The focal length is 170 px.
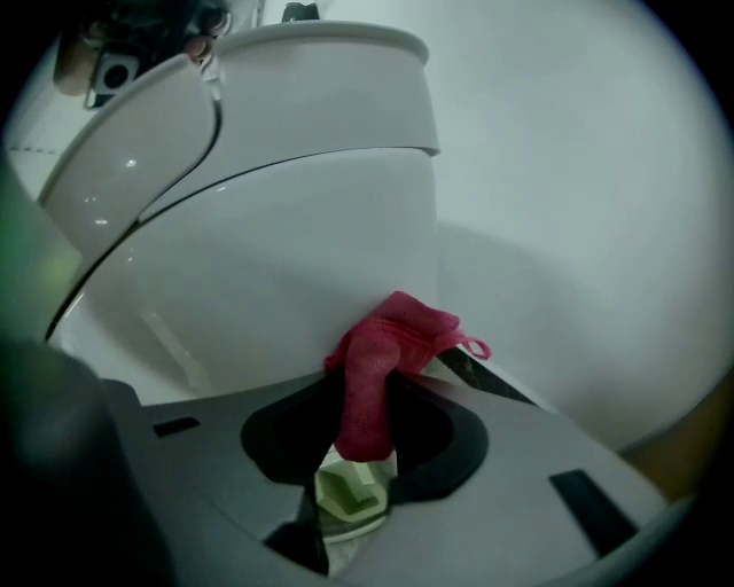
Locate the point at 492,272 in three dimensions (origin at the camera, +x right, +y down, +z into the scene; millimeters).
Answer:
(174, -27, 208)

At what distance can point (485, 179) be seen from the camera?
16.1 centimetres

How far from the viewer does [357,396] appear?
0.088m

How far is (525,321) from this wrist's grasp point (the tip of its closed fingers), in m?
0.236

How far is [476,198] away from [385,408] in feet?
0.807

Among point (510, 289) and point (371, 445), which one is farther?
point (510, 289)

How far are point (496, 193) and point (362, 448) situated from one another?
269mm

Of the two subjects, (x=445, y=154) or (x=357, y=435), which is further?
(x=445, y=154)

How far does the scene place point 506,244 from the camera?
0.175 m

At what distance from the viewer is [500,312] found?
0.711 feet

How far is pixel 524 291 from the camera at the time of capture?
17.3 cm

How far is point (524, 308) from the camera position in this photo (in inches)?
7.10

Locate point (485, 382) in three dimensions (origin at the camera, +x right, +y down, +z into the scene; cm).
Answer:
(23.6, 18.0, 28.1)

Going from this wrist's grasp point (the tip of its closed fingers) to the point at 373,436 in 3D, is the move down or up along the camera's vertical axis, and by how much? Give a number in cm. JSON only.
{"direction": "down", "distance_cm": 3.0}

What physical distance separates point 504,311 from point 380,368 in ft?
0.741

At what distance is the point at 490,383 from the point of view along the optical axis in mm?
271

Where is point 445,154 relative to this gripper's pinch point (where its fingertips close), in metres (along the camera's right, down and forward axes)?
(0.114, -0.240, 0.080)

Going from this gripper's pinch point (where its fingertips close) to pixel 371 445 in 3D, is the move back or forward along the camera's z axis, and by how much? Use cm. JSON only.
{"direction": "back", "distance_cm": 2.6}

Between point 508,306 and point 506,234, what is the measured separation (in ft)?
0.328

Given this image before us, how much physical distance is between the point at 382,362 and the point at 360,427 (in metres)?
0.040

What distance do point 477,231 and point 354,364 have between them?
0.746 feet

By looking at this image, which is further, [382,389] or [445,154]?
[445,154]

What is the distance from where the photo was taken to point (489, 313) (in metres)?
0.236

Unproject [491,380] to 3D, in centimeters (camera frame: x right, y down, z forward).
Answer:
(23.8, 16.9, 26.7)

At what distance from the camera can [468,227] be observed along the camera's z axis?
214 mm
